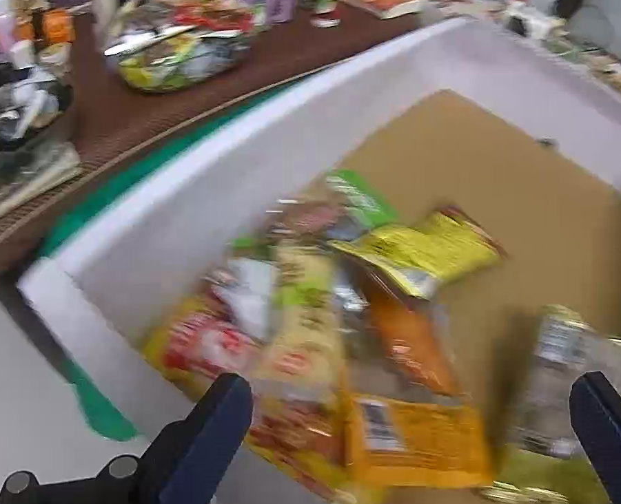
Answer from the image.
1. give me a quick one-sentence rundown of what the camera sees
A gripper is over a white-walled bin with a pile of colorful packaged snacks in it, next to a brown surface with more items on it.
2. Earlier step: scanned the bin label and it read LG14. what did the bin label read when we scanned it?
The bin label read LG14.
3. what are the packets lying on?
A brown, cardboard-like bin bottom
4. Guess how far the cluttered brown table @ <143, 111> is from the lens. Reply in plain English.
Along the camera's viewing axis, the cluttered brown table @ <143, 111> is 51.2 cm out.
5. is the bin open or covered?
Open at the top
